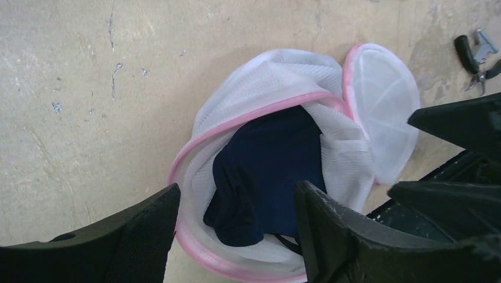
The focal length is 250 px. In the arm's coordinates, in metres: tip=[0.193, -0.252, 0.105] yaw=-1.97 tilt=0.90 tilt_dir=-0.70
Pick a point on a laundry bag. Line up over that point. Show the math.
Laundry bag: at (291, 78)
Spot straight below the gripper: (233, 183)
Gap right in the image ≈ 0.043 m
Gap up in the image ≈ 0.072 m
Image right, in the arm's axes = (cos(yaw), sin(yaw)) = (cos(-1.97), sin(-1.97)) = (-0.389, -0.921)
Image up, in the arm's axes = (-sin(yaw), cos(yaw)) = (0.921, -0.389)
Move = gap right · image right + gap up · image up = 0.043 · (-0.389, -0.921) + 0.072 · (0.921, -0.389) = (0.050, -0.068) m
New position = tip + move = (0.193, -0.252) + (0.050, -0.068) = (0.243, -0.320) m
Distance to move = √(0.050² + (-0.068)²) = 0.084 m
Lined up before the move (within 0.02 m)? 0.084 ≥ 0.02, so no
